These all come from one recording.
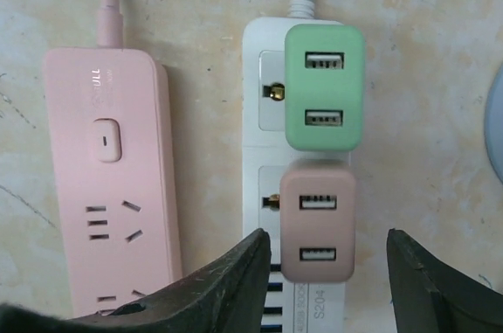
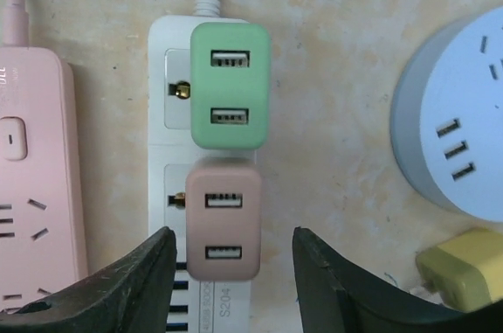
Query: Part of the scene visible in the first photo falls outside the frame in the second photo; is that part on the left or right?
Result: Left
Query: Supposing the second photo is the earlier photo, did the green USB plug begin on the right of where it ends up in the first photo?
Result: No
